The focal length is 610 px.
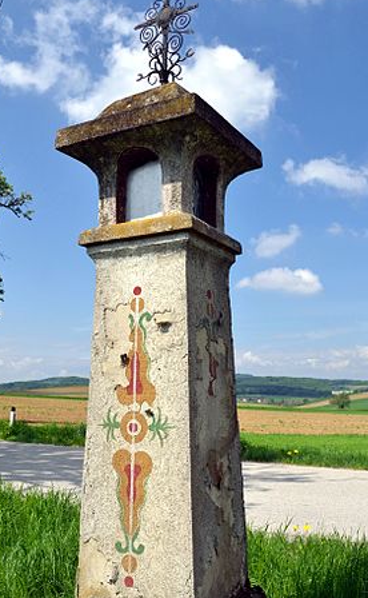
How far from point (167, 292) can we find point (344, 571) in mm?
2227

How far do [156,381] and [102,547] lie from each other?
780 mm

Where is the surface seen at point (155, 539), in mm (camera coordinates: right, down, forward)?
(-119, 1004, 2511)

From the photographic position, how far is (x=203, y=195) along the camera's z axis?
303 cm

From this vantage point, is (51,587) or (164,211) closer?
(164,211)

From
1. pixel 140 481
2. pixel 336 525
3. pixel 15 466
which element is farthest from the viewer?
pixel 15 466

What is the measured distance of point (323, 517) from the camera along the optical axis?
7.20 metres

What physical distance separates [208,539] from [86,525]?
0.56m

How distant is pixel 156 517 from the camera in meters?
2.52

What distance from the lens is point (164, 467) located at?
2.53 m

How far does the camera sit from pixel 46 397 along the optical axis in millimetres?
48571

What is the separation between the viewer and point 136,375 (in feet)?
8.74

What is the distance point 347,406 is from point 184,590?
58521 mm

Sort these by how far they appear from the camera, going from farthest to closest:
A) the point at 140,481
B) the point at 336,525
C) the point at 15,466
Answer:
the point at 15,466 → the point at 336,525 → the point at 140,481

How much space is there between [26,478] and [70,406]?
26.4m

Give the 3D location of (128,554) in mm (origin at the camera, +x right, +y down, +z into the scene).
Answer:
(-237, 1092, 2568)

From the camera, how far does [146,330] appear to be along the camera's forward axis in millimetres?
2667

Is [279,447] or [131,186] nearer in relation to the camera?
[131,186]

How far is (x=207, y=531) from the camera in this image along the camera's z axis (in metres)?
2.57

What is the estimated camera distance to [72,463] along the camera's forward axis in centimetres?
1089

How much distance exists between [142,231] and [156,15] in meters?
1.35

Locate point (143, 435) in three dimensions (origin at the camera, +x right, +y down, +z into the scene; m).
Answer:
(-0.17, 0.59, 2.61)

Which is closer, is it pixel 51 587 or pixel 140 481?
pixel 140 481
